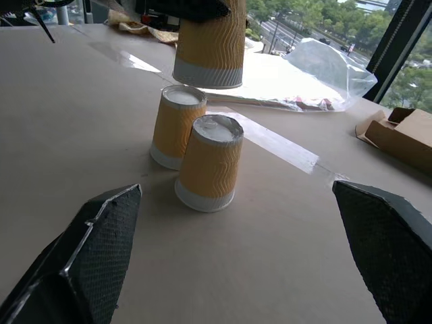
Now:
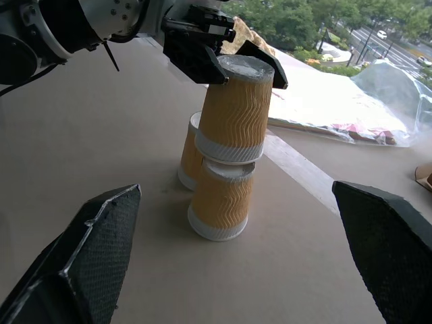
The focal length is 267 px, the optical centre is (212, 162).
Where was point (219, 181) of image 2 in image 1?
[214, 147]
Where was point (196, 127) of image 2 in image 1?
[171, 100]
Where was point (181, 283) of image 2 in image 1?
[193, 258]
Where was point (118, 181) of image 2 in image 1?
[87, 171]
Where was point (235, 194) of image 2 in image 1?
[229, 159]
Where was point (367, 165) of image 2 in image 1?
[318, 128]
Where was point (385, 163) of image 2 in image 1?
[330, 126]
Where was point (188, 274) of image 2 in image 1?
[197, 248]
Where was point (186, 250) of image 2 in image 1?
[187, 226]
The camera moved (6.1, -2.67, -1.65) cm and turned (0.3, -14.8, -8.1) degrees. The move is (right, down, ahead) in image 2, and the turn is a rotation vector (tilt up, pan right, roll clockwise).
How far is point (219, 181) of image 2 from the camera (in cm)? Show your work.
Same point in image 1: (214, 147)
Lens distortion: small
Corrected for the turn = (214, 147) rotated by (-0.3, 14.8, 8.1) degrees = (287, 153)
Disparity in x = 287 - 219 = 68 px
Pixels from centre = 287 - 212 = 75 px
Depth = (focal length × move right - pixels from centre × move ahead) / disparity = (267 × 6.1 - 75 × (-1.65)) / 68 = (1628.7 - (-123.75)) / 68 = 1752.45 / 68 = 25.8 cm
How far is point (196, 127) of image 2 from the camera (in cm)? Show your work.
Same point in image 1: (171, 100)
Lens distortion: small
Corrected for the turn = (171, 100) rotated by (-0.3, 14.8, 8.1) degrees = (249, 101)
Disparity in x = 249 - 196 = 53 px
Pixels from centre = 249 - 212 = 37 px
Depth = (focal length × move right - pixels from centre × move ahead) / disparity = (267 × 6.1 - 37 × (-1.65)) / 53 = (1628.7 - (-61.05)) / 53 = 1689.75 / 53 = 31.9 cm
